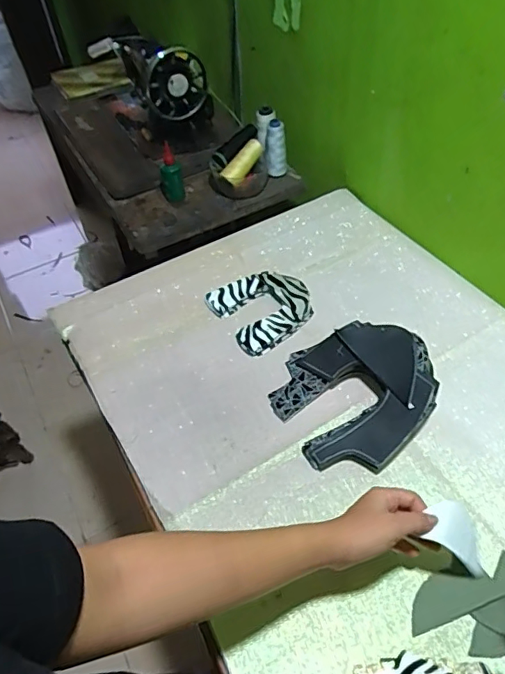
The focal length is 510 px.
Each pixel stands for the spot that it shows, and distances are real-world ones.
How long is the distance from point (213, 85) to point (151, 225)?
16.53 inches

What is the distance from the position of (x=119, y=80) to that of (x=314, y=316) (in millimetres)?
1041

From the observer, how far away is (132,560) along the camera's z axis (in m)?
0.368

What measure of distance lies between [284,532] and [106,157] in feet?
3.331

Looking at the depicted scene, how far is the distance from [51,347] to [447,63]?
1513mm

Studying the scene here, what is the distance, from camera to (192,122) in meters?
1.117

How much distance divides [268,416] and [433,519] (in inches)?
10.16

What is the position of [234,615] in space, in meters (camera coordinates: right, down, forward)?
(-0.019, 0.291, 0.531)

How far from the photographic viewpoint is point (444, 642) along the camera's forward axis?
1.654ft

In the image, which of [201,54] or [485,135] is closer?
[485,135]

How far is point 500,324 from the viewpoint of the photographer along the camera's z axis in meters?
0.773

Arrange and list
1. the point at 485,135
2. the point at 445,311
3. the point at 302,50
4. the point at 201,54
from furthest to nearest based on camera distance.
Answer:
the point at 201,54 > the point at 302,50 > the point at 445,311 > the point at 485,135

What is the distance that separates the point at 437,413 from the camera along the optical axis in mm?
680

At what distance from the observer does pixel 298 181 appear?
1114 mm

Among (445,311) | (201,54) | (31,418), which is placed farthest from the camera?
(31,418)

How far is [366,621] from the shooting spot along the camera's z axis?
0.521 metres

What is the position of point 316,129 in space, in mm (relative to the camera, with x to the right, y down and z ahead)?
(134, -430, 1054)

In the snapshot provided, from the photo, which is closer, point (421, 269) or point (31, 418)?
point (421, 269)

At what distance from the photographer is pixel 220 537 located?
0.428 meters

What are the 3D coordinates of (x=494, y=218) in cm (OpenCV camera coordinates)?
(35.2, -17.2, 73.8)

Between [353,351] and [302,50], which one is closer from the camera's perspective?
[353,351]

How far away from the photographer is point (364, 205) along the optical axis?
1.012 m

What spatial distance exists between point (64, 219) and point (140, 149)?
1.525 m
